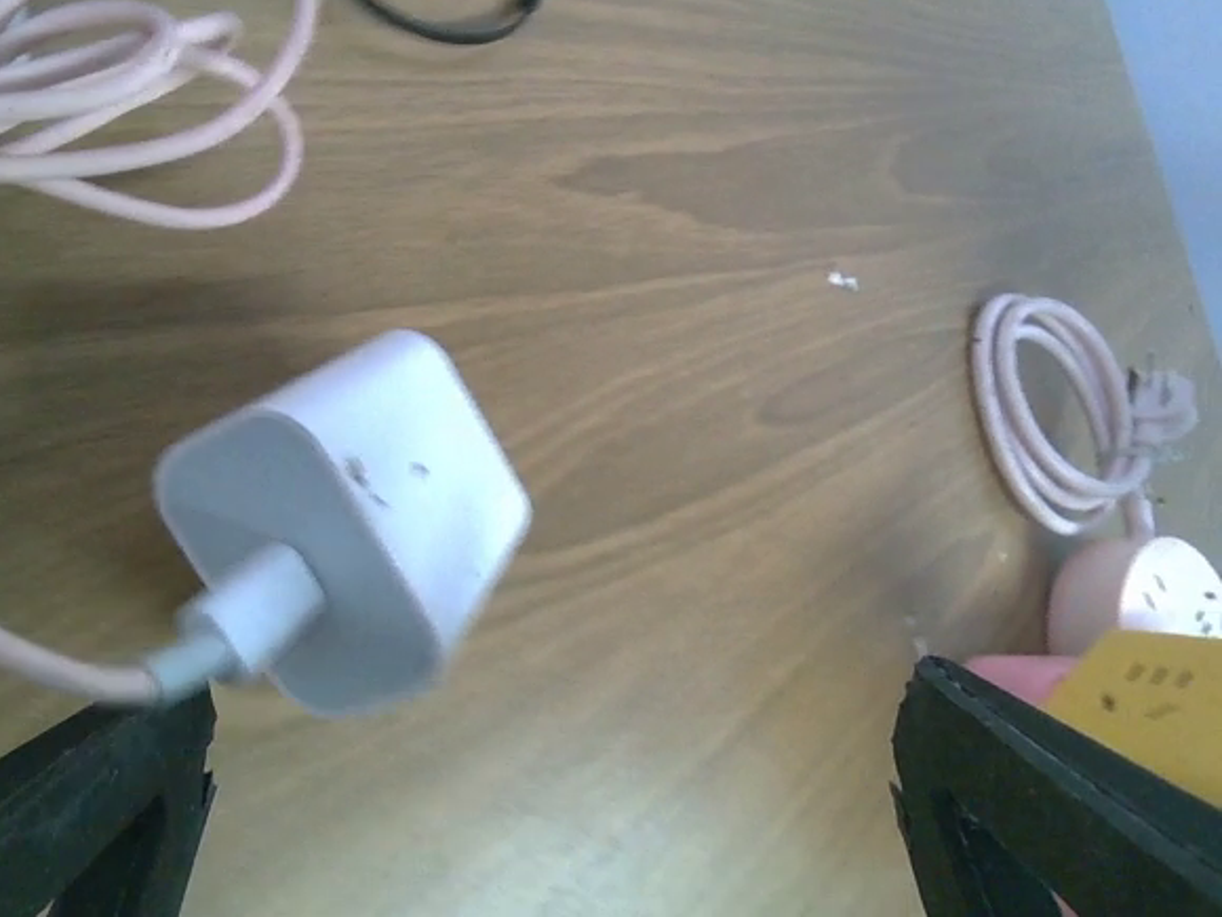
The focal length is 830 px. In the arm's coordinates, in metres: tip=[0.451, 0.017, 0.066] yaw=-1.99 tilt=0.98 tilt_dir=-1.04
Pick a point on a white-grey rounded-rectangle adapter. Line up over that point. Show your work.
White-grey rounded-rectangle adapter: at (371, 469)
Spot straight below the gripper: (334, 705)
Error right in the image ≈ -0.017 m, after correcting for the viewing angle (in raw pixels, the point is right of the landing spot)
Error up in the image ≈ 0.030 m
Image right, in the arm's axes = (cos(yaw), sin(yaw)) = (cos(-1.99), sin(-1.99)) = (-0.407, -0.913)
Image up, in the arm's axes = (-sin(yaw), cos(yaw)) = (0.913, -0.407)
Move = error right · image right + error up · image up = -0.017 · (-0.407, -0.913) + 0.030 · (0.913, -0.407) = (0.034, 0.003) m
Target = tip + move = (0.451, 0.017) + (0.034, 0.003) = (0.485, 0.020) m
Distance to move = √(0.034² + 0.003²) = 0.034 m
Lined up already (within 0.02 m)? 0.034 ≥ 0.02, so no
